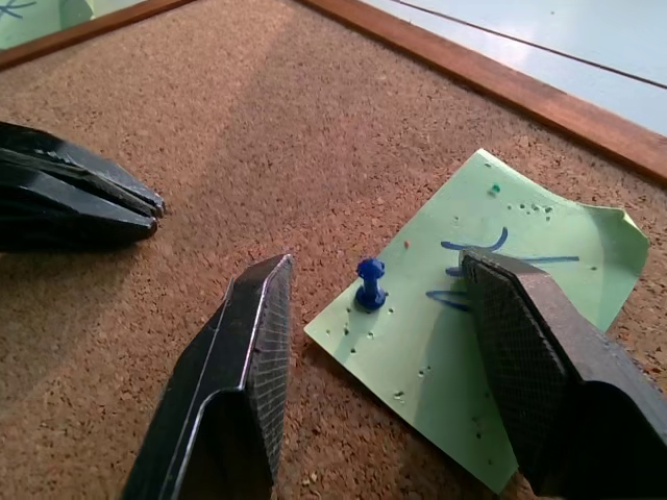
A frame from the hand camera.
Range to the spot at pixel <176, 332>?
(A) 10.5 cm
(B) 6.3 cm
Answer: (A)
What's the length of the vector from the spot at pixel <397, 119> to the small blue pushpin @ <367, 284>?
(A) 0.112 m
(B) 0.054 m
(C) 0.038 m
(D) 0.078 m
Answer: (D)
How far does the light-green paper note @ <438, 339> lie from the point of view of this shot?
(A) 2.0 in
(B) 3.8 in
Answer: (B)
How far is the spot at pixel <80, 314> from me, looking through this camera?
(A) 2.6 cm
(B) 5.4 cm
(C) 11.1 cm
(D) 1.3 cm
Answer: (C)
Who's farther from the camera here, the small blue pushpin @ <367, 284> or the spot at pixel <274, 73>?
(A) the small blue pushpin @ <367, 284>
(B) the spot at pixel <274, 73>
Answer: (B)
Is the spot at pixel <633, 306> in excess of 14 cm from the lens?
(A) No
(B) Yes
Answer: (A)
